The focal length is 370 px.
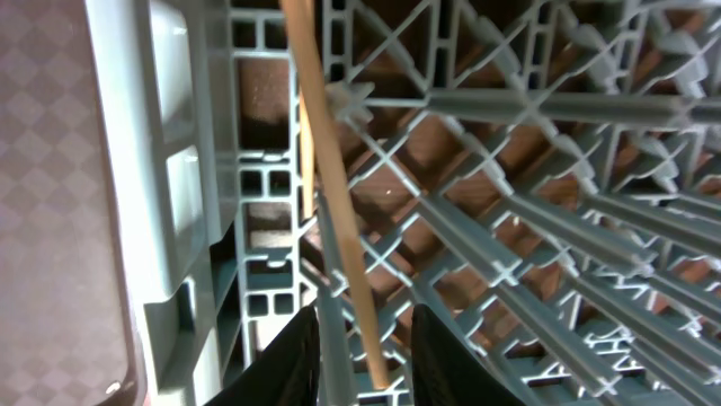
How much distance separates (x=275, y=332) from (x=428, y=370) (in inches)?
6.42

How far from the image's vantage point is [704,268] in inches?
9.72

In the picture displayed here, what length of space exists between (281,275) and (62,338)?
0.126 meters

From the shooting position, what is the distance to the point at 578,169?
19.7 cm

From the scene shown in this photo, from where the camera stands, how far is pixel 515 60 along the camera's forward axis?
0.555 feet

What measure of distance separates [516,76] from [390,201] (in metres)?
0.090

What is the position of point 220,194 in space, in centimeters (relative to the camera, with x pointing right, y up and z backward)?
(-5.3, 0.3, -14.1)

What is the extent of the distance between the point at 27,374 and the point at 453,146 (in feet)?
0.879

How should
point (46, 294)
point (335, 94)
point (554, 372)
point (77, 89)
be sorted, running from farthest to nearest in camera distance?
point (554, 372)
point (46, 294)
point (77, 89)
point (335, 94)

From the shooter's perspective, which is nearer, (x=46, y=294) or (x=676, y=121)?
(x=676, y=121)

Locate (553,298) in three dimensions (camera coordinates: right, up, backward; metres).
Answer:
(0.124, -0.061, -0.230)

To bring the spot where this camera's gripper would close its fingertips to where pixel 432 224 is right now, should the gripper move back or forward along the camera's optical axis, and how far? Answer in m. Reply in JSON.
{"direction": "forward", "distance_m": 0.078}

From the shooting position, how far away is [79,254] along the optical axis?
0.187 m

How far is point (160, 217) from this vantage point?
9.4 cm

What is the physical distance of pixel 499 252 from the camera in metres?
0.126

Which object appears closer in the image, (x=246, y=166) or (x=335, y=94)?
(x=335, y=94)

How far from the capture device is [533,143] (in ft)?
0.688

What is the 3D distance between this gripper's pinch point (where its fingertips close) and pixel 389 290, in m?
0.131

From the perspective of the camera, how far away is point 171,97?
11.5cm

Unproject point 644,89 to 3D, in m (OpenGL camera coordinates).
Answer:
(0.154, 0.059, -0.193)

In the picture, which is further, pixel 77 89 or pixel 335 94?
pixel 77 89

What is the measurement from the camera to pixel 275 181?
0.590ft

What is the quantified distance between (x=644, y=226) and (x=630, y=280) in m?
0.071

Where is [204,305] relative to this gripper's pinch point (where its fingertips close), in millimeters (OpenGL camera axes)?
(-54, -2, -36)

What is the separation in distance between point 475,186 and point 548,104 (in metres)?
0.060

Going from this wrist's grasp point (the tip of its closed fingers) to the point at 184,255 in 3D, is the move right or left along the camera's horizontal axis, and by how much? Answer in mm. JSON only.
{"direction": "left", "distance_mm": 54}

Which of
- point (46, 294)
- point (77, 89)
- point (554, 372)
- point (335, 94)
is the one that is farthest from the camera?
point (554, 372)
